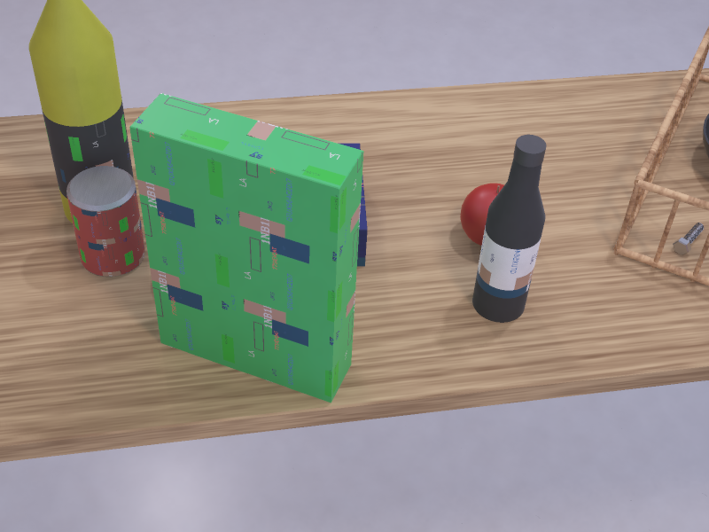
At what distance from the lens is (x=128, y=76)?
2.997 metres

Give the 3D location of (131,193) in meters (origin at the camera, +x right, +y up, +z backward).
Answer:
(-0.243, 0.079, -1.127)

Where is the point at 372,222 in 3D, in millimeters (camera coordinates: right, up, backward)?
(22, 54, -1268)

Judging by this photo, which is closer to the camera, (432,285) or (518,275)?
(518,275)

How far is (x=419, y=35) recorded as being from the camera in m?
3.206

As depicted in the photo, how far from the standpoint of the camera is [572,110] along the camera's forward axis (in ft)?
4.737

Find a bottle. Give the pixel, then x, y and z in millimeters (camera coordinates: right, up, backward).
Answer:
(511,237), at (162, 30, -1067)

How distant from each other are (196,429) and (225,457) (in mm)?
1070

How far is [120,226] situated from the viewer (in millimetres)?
1133

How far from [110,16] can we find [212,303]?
2405 mm

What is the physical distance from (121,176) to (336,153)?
346 mm

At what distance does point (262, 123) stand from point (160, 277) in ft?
0.704

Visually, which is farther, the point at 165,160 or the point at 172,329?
the point at 172,329

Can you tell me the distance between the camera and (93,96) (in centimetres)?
110.9

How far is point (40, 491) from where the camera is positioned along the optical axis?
79.75 inches

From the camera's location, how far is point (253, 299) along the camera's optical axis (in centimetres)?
100.6

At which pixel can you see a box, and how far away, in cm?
(250,242), 95.1 cm

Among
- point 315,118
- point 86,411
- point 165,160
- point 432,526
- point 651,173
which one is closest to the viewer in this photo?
point 165,160

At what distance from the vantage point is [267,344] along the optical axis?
41.19 inches
